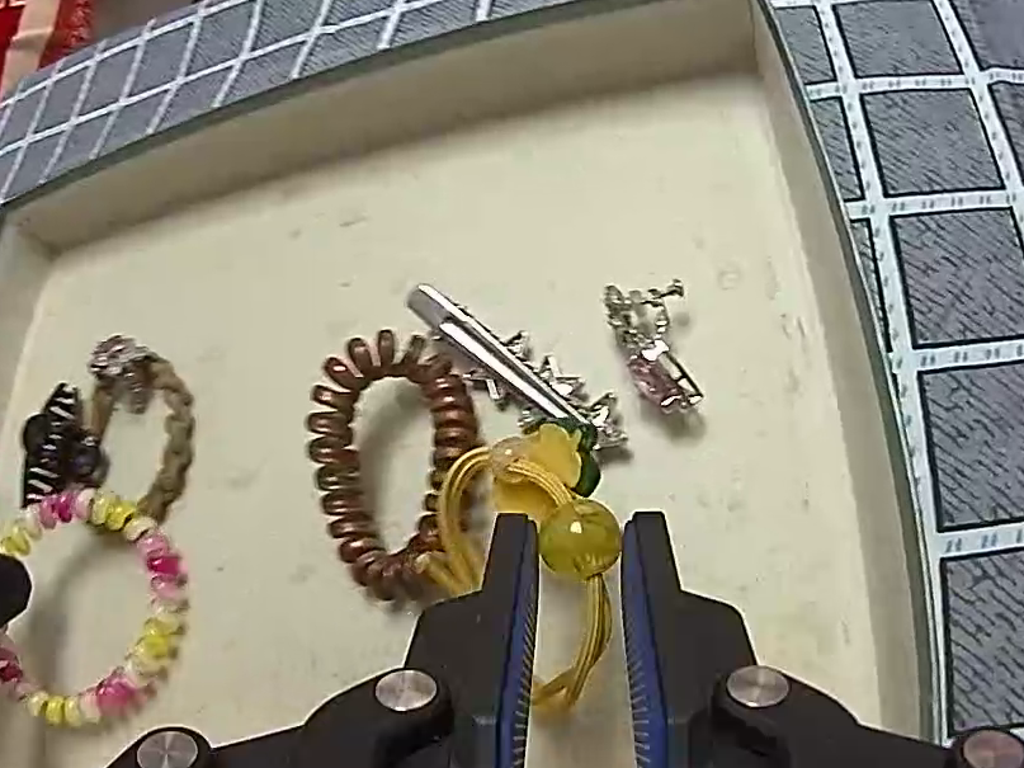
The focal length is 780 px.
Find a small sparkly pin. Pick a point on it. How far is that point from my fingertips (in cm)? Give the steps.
Where the fingertips would meet: pixel (579, 561), depth ≈ 12.9 cm
Small sparkly pin: pixel (640, 316), depth ≈ 18.2 cm
Ahead = object depth - fingertip depth = 18.2 - 12.9 = 5.3 cm
Right of the fingertips ≈ 1.5 cm
Down from the fingertips ≈ -4.3 cm
Distance = sqrt(ahead^2 + right^2 + down^2) = sqrt(5.3^2 + 1.5^2 + (-4.3)^2) = 7.0 cm
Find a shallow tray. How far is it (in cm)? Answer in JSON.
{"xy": [632, 139], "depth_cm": 21.5}
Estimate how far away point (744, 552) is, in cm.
15.6
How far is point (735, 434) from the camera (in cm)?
16.9
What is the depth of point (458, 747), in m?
0.075
